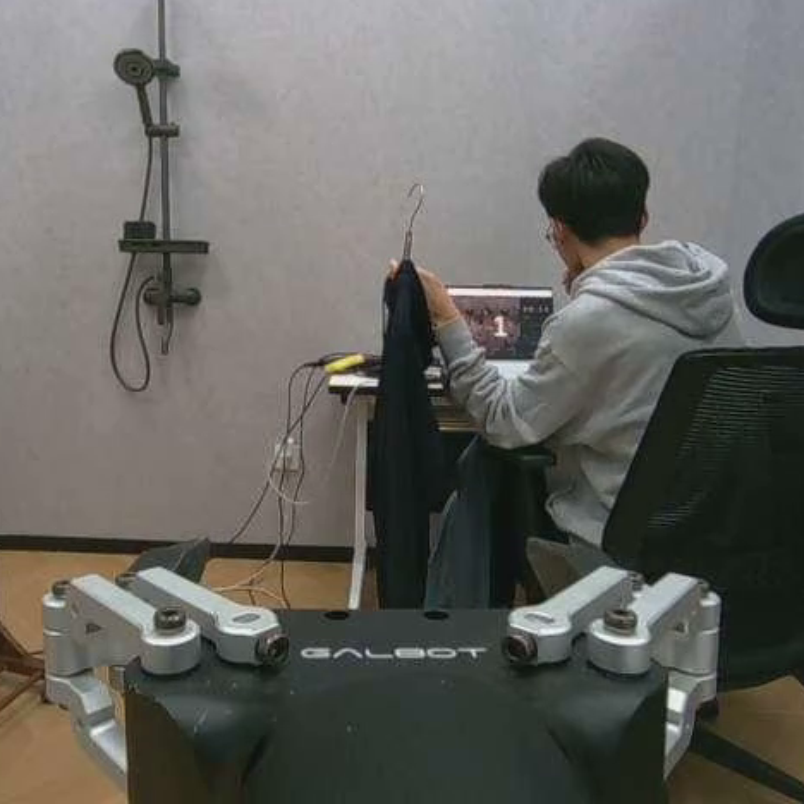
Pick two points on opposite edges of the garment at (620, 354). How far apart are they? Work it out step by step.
Actual size ≈ 49.2 cm
Opposite edges: (508, 446), (726, 270)
Apparent size = sqrt((726 - 508)^2 + (446 - 270)^2) = 280 px
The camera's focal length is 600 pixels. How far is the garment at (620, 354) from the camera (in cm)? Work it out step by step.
Depth = focal length * actual size / apparent size = 600 * 49.2 / 280 = 105.4 cm
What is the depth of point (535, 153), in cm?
194.2
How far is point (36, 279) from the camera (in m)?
2.083
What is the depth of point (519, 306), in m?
1.875
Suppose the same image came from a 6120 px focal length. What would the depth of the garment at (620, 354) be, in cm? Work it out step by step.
Depth = focal length * actual size / apparent size = 6120 * 49.2 / 280 = 1075.4 cm
